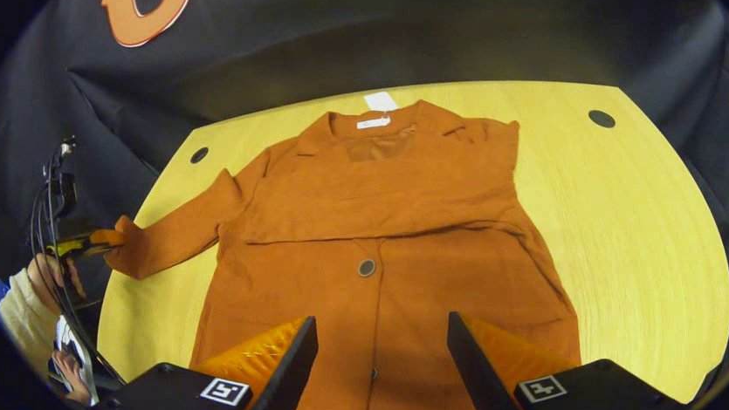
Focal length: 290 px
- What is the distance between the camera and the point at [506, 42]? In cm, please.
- 38.6 cm
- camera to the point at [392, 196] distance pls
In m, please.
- 0.338 m
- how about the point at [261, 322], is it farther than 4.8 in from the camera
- Yes
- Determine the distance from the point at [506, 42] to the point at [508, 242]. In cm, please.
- 41.4 cm
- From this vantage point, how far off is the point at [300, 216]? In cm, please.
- 36.0 cm
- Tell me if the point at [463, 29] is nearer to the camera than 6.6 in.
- No
